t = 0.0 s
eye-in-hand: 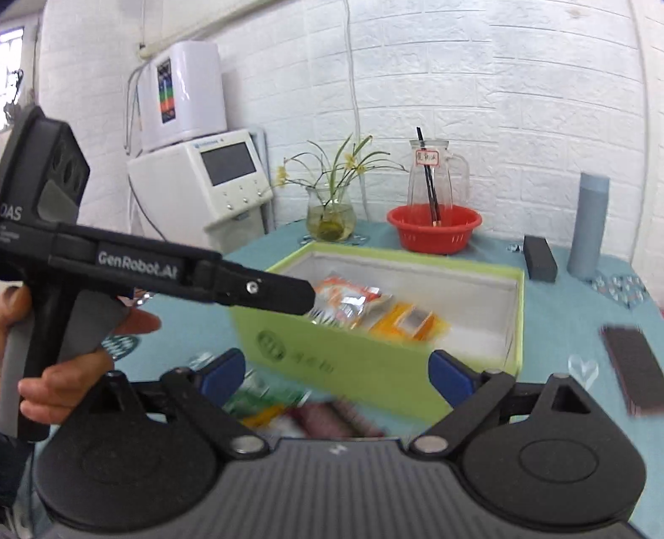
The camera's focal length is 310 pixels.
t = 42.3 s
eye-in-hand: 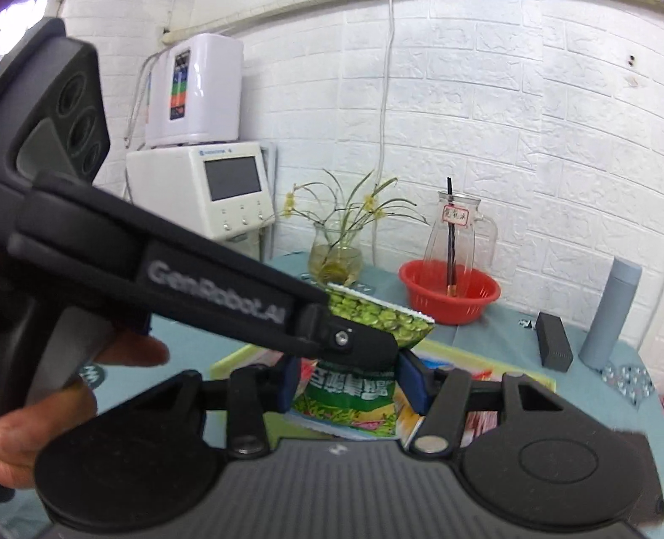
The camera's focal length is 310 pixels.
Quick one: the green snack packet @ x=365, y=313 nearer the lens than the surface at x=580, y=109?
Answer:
yes
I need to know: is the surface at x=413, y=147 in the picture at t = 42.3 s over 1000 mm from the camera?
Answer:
no
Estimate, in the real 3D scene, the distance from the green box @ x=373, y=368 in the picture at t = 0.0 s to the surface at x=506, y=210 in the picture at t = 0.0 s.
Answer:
I'd say 530 mm.
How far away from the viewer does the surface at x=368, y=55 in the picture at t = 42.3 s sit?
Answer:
Somewhere near 582 mm.
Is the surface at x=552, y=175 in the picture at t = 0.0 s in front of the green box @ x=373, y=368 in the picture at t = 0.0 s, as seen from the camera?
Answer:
no
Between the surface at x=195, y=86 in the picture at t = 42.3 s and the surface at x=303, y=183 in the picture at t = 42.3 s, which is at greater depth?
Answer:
The surface at x=303, y=183 in the picture at t = 42.3 s is more distant.
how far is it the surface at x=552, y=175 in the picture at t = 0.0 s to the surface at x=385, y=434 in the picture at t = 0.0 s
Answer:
The distance is about 593 mm.
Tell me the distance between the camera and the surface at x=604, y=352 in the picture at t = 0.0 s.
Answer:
Roughly 267 mm from the viewpoint.
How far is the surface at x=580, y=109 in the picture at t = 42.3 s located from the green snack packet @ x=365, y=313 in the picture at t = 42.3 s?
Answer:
About 604 mm, straight-line.
